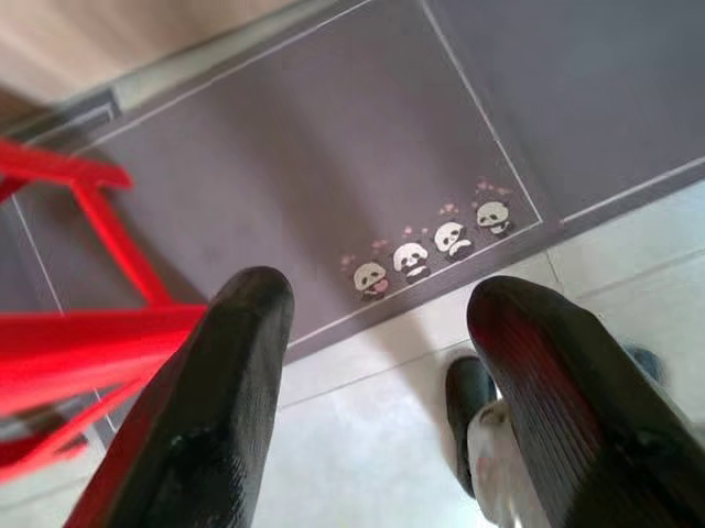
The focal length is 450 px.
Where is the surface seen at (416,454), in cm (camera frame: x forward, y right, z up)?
(64.6, 8.8, -27.8)

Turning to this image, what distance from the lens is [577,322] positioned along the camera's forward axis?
73 mm

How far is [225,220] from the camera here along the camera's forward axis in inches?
26.28

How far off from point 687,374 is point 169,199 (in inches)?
31.43

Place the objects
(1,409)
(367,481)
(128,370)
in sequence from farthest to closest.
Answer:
(367,481)
(128,370)
(1,409)

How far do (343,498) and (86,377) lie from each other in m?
0.413

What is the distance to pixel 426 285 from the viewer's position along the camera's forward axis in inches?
25.53

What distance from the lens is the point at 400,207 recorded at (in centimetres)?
65.3

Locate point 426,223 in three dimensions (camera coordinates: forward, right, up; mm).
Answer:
(650, 103, 58)

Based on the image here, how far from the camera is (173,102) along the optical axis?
681mm

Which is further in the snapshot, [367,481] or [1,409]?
[367,481]

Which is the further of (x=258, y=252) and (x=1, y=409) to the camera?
(x=258, y=252)

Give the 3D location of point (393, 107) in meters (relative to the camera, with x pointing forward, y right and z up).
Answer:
(0.660, 0.056, 0.232)

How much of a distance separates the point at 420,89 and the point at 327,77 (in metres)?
0.139

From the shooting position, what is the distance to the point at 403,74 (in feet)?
2.170

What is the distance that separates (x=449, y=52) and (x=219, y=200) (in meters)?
0.409

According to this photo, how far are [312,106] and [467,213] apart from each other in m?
0.281

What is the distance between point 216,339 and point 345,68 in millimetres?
671

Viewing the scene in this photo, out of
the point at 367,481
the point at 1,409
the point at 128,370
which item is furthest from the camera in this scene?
the point at 367,481

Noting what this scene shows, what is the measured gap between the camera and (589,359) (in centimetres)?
6.5

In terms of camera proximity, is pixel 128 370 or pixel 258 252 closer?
pixel 128 370

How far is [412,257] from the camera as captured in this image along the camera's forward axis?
65.0 centimetres

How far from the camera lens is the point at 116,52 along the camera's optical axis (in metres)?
0.617
